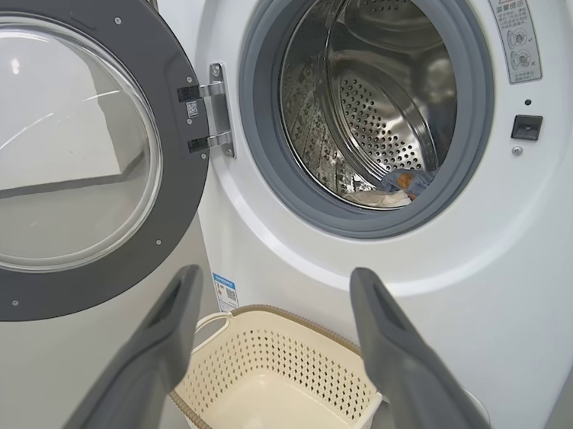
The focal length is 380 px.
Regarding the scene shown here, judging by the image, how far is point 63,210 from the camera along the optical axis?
441 millimetres

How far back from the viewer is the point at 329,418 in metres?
0.58

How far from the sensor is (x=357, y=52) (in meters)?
0.67

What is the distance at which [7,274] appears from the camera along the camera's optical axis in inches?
16.76

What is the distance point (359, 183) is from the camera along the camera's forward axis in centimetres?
70.4

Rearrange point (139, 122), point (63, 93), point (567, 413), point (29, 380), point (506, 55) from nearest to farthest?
point (506, 55)
point (63, 93)
point (139, 122)
point (567, 413)
point (29, 380)

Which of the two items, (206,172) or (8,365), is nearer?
(206,172)

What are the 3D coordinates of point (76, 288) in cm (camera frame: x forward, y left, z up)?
(48.5, 28.2, -10.0)

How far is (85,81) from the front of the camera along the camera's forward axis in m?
0.41

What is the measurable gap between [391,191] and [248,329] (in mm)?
336

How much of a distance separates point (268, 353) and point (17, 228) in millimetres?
427

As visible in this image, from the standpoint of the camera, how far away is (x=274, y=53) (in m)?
0.50

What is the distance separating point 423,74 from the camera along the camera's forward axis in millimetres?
675

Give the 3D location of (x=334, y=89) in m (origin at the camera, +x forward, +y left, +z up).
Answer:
(0.710, -0.088, 0.236)

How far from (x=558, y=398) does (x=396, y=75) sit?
1.736 ft

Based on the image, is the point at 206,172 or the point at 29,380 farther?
the point at 29,380

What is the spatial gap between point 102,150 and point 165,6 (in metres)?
0.23

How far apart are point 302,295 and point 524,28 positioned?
43.0 centimetres

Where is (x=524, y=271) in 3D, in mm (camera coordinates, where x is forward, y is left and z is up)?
(367, -226, -55)

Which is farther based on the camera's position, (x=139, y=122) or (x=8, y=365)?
(x=8, y=365)

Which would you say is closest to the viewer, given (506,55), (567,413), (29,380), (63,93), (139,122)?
(506,55)

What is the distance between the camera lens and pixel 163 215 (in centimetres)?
52.9

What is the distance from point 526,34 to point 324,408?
0.55 meters
